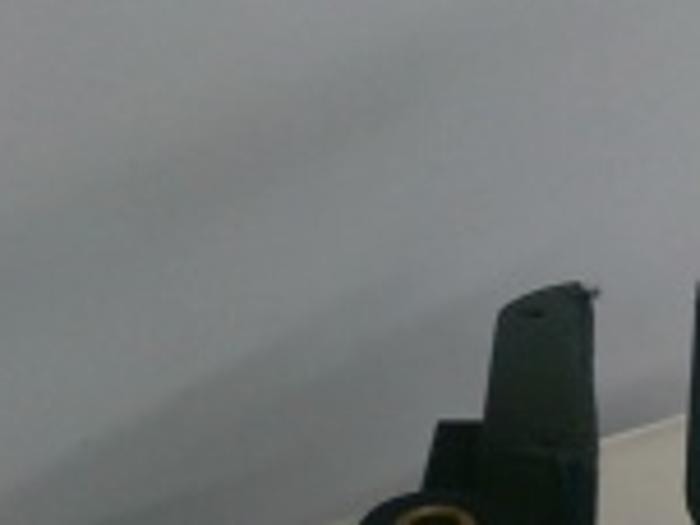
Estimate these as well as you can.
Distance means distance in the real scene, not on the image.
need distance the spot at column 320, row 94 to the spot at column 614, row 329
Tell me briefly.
Around 7.2 cm, point to point.
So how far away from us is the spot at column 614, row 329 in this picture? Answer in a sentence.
It's about 17.7 cm away.
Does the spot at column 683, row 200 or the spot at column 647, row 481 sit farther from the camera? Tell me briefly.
The spot at column 683, row 200, by depth.
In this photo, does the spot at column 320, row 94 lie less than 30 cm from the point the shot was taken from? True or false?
true
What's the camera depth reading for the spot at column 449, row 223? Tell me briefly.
Close to 18.6 cm.
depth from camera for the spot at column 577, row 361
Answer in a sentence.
The depth is 8.9 cm.
